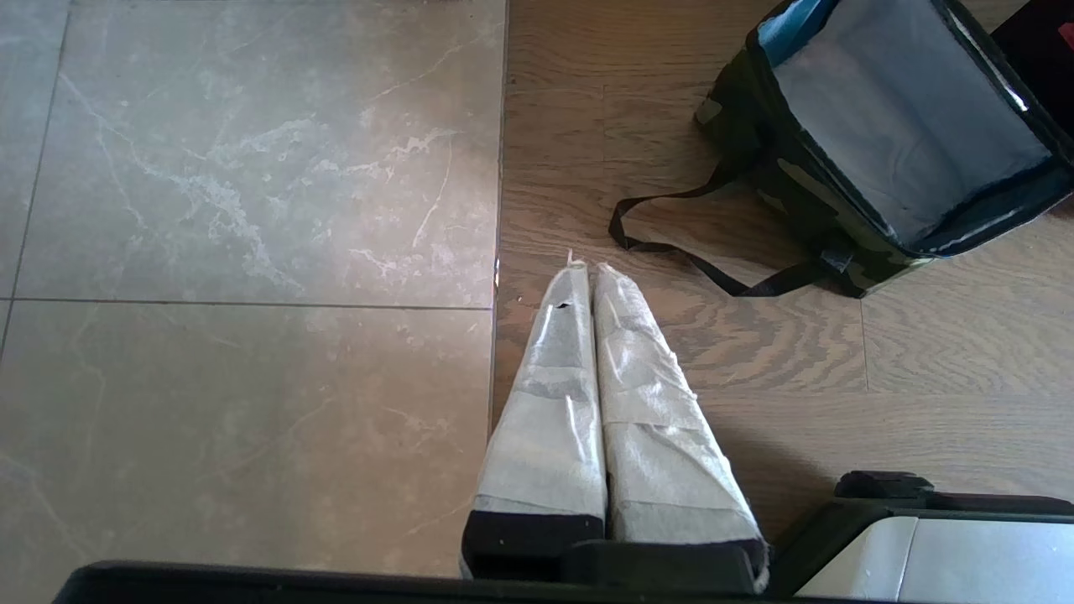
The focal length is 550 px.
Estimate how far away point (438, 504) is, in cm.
61.3
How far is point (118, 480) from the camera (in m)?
0.652
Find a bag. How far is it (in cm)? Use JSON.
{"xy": [870, 114], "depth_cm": 67.1}
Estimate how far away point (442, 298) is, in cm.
66.7
